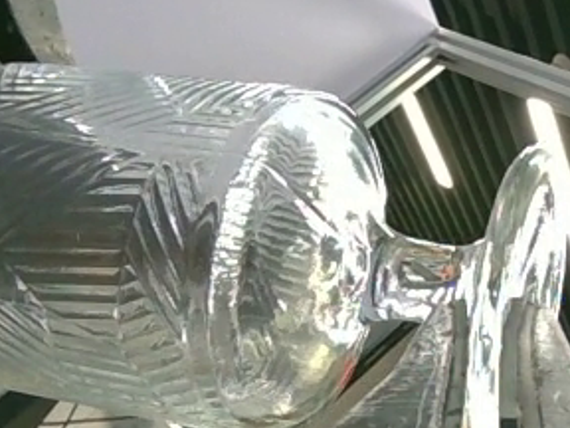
Query: quick q: pixel x=8, y=341 farther from cam than pixel x=497, y=76? (Y/N)
Result: N
Query: Which is nearer in depth, pixel x=462, y=143 or pixel x=254, y=405?
Result: pixel x=254, y=405
Query: Pixel x=68, y=302 is how far from the camera? (in centimetres) Digits only.
Result: 16
